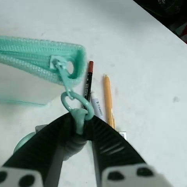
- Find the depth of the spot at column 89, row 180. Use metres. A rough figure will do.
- 0.29 m.
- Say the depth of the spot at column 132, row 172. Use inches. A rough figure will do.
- 3 in.
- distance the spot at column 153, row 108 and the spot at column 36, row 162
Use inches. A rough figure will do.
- 13 in.
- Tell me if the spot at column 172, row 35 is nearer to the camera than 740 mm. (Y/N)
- Y.
